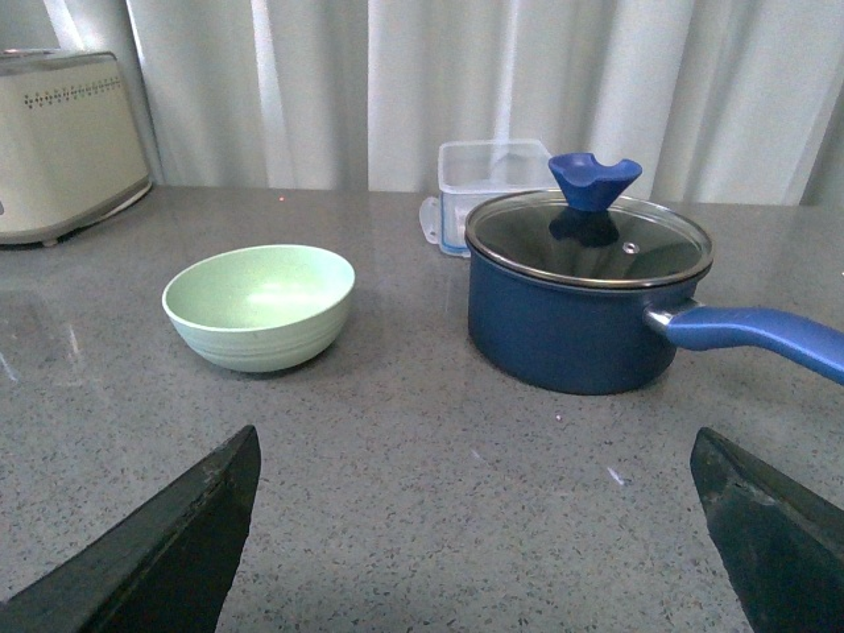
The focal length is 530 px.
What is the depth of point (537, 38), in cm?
62.2
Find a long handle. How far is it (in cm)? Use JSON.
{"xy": [758, 336], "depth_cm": 25.7}
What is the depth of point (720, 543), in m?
0.091
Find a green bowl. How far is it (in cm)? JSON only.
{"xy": [260, 307], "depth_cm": 43.1}
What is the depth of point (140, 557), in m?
0.066
